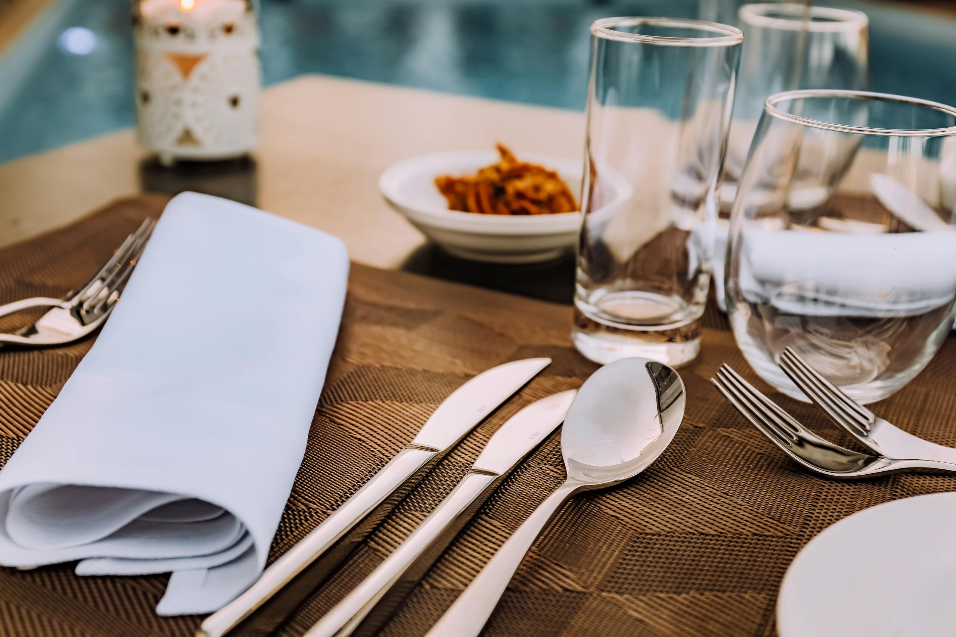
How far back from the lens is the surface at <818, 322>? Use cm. It's about 46.5 cm away.
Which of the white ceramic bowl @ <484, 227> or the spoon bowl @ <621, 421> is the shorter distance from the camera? The spoon bowl is closer.
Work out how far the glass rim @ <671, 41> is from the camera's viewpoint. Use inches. It's roughly 18.7 in from the lens.
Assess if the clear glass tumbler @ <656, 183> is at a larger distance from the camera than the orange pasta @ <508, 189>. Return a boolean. False
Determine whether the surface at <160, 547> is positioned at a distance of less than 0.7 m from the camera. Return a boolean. True
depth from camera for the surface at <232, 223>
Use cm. 51.9 cm, roughly.
